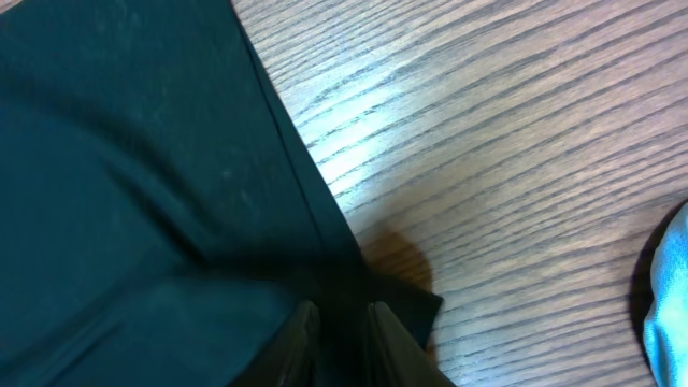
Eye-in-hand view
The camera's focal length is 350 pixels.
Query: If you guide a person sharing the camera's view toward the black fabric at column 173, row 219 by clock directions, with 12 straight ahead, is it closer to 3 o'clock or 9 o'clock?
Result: 9 o'clock
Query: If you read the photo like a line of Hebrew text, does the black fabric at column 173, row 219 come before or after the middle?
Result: after
